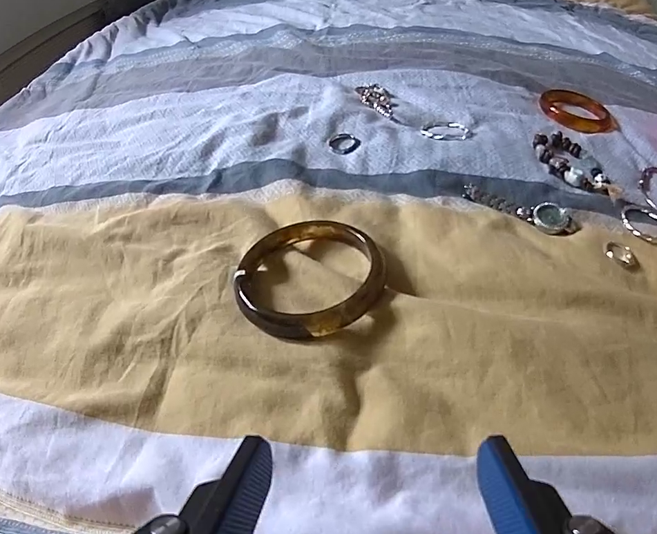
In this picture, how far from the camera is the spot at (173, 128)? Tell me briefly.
The spot at (173, 128) has a depth from the camera of 37 centimeters.
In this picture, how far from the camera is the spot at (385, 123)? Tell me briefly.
The spot at (385, 123) has a depth from the camera of 33 centimeters.
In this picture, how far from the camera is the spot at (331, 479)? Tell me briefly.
The spot at (331, 479) has a depth from the camera of 15 centimeters.
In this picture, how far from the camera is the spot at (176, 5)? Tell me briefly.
The spot at (176, 5) has a depth from the camera of 106 centimeters.
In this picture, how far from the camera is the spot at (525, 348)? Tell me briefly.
The spot at (525, 348) has a depth from the camera of 17 centimeters.
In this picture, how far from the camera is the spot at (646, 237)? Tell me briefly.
The spot at (646, 237) has a depth from the camera of 23 centimeters.
